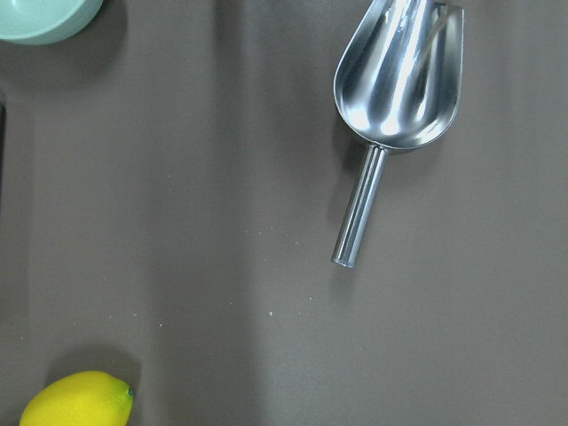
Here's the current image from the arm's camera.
Measure the straight-line distance from the surface at 398,327 to the surface at 153,296. Report lengths in inches. Digits only.
=> 8.5
How far from the camera would you say the surface at 503,280 is (inches)? Digits only.
=> 14.0
Tell me the distance from the viewpoint to the surface at 46,42. Report lengths in inches. Digits only.
=> 12.9
Along the viewing direction, how far away is the surface at 153,296 (inches)? Digits only.
=> 14.3
What's the camera depth reading for the surface at 42,140 (inches)? Digits only.
=> 14.4
how far away is the surface at 503,280 from the surface at 46,42
Report lengths in inches. Digits only.
=> 16.9
How far back from the lens is the surface at 398,327 (inches)? Digits only.
=> 14.1
